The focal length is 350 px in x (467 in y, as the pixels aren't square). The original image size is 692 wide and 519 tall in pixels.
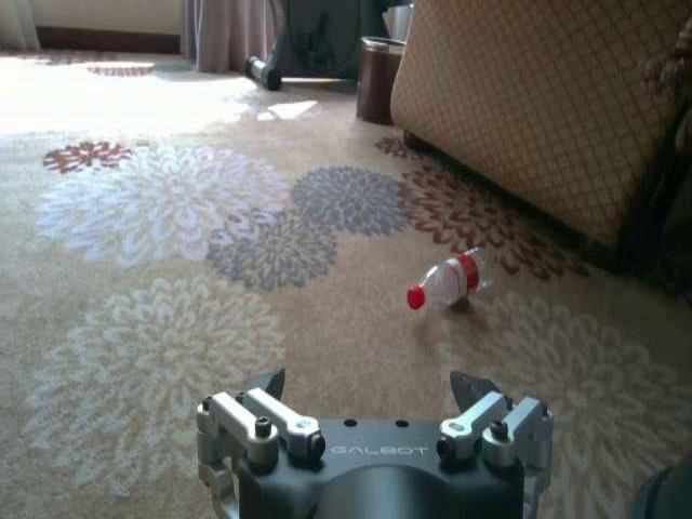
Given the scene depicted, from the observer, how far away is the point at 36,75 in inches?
61.90

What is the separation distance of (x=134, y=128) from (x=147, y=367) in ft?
3.147

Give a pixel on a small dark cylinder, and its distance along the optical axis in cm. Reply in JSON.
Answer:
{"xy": [377, 96], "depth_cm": 152.9}

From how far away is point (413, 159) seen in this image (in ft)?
4.189

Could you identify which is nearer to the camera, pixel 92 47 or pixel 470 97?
pixel 470 97

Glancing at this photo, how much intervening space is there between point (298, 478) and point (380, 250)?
2.289 feet

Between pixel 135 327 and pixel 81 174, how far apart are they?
56.8cm

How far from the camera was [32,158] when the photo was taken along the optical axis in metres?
0.950

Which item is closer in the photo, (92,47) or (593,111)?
(593,111)

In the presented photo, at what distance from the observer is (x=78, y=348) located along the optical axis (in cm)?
51.0

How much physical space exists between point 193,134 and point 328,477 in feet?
4.259

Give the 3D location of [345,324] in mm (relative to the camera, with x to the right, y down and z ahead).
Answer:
(-11, 80, 609)

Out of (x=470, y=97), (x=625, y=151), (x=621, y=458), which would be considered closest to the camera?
(x=621, y=458)

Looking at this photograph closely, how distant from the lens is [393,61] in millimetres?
1466

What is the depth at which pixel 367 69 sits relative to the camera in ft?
4.970

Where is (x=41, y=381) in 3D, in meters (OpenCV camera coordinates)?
(-0.412, 0.118, 0.464)

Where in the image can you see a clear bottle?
(449, 281)

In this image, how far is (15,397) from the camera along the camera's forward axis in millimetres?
445

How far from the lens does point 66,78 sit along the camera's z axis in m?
1.584
